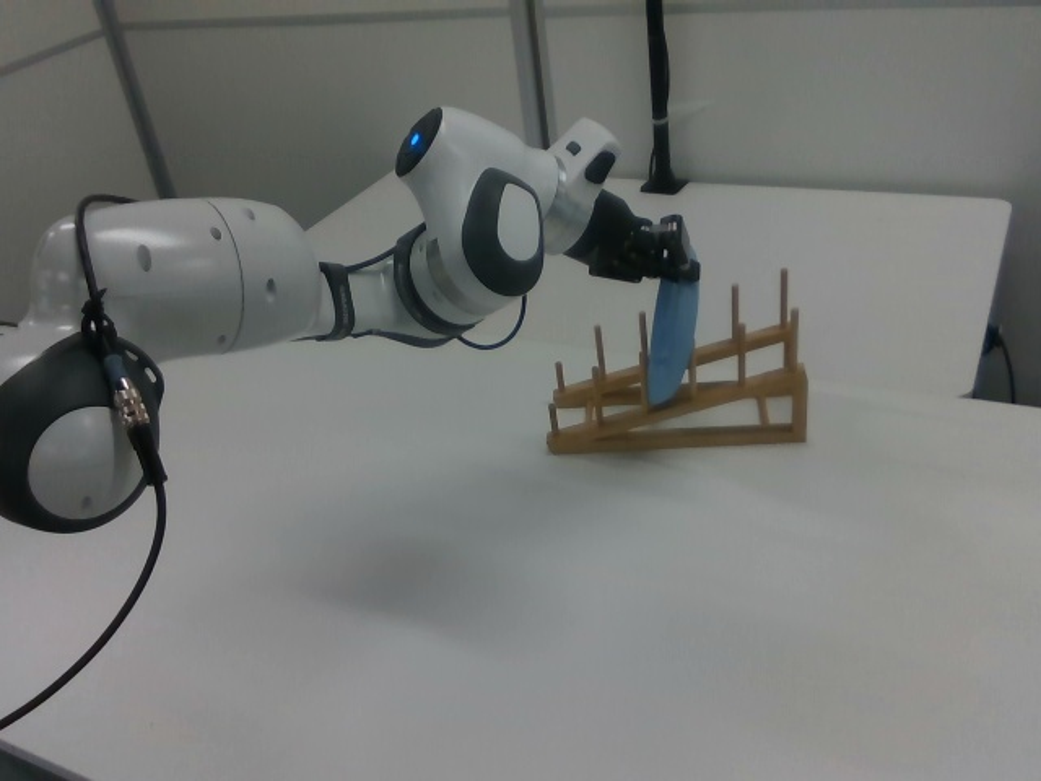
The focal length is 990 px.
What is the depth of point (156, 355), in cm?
64.5
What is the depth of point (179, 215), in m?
0.649
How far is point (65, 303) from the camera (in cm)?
61.0
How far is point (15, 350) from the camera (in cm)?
58.7
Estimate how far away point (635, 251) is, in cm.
99.2
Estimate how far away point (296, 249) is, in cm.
68.9
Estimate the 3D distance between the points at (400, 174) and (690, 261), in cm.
34.2
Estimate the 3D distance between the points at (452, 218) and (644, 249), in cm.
24.9
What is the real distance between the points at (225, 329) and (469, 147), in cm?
29.1
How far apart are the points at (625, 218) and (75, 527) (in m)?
0.583
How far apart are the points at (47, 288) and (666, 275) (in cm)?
63.2
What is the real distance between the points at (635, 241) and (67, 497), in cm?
60.3
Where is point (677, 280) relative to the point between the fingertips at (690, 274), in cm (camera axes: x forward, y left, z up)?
-0.5, 1.5, -0.8
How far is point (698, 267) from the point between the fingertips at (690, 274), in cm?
2.2
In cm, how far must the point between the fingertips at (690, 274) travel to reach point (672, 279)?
2.4
